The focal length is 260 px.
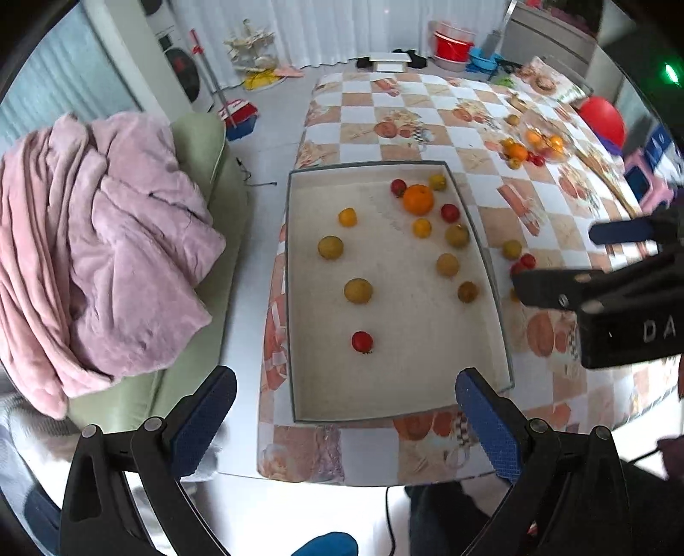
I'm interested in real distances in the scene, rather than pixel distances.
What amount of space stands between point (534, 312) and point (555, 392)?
0.332 feet

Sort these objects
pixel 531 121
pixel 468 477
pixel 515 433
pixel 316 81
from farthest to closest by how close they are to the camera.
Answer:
pixel 316 81 → pixel 531 121 → pixel 468 477 → pixel 515 433

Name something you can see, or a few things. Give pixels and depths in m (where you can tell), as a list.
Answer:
- green sofa (205, 180): 0.598 m
- shallow white tray (295, 300): 0.271 m
- red tomato (362, 342): 0.243 m
- pink blanket (98, 240)

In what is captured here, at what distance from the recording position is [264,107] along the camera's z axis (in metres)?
1.444

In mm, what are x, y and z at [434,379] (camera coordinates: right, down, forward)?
(89, 86, 241)

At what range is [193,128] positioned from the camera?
57.5 centimetres

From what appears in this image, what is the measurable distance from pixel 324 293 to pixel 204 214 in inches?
15.09

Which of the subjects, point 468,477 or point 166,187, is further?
point 166,187

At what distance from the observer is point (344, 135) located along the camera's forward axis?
1.253 feet

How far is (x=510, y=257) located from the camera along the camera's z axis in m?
0.272

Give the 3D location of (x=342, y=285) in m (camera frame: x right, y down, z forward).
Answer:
(-0.002, -0.008, 0.281)

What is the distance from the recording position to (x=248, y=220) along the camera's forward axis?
1.054 m

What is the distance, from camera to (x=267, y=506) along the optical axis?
2.217 feet

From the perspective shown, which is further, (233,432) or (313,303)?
(233,432)

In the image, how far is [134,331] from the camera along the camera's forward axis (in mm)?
357

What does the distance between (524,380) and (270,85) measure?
232.9cm

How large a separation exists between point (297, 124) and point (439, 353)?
1.526 meters

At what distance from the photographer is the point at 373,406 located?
9.32 inches
